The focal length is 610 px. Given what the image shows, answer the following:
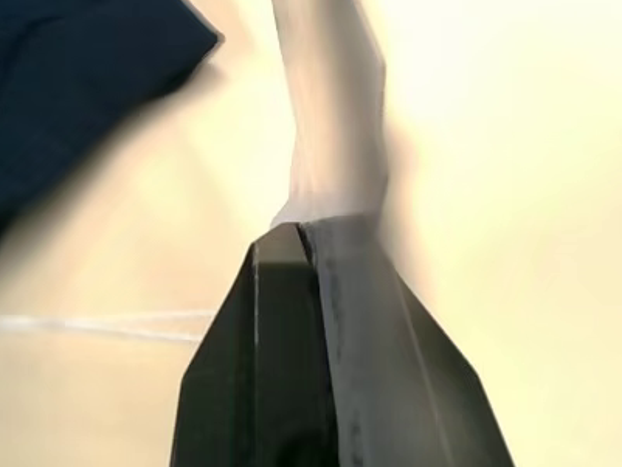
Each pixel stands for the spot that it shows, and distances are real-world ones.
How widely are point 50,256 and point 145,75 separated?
0.216 feet

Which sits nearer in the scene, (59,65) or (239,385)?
(239,385)

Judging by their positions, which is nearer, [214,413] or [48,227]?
[214,413]

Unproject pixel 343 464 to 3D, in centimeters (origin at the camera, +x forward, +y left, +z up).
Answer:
(5.9, -0.3, -2.2)

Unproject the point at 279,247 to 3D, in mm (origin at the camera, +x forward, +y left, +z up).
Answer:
(83, 4, -2)

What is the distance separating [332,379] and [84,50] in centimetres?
16.8

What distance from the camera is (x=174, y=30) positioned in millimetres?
198

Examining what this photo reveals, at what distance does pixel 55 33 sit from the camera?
0.194m

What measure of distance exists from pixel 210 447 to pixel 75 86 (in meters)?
0.163

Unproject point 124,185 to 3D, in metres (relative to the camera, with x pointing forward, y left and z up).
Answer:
(0.189, 0.059, 0.015)

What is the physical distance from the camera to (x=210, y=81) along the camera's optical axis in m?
0.205

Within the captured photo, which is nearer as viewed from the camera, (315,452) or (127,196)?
(315,452)

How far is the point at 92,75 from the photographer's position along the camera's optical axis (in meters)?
0.191

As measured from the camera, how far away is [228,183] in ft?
0.613

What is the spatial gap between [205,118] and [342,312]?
0.142 meters

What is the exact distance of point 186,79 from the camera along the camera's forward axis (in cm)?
20.2

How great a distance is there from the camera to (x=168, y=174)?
0.624 ft

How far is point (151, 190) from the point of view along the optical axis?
0.188 meters

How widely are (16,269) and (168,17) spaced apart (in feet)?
0.314

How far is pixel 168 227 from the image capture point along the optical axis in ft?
0.594
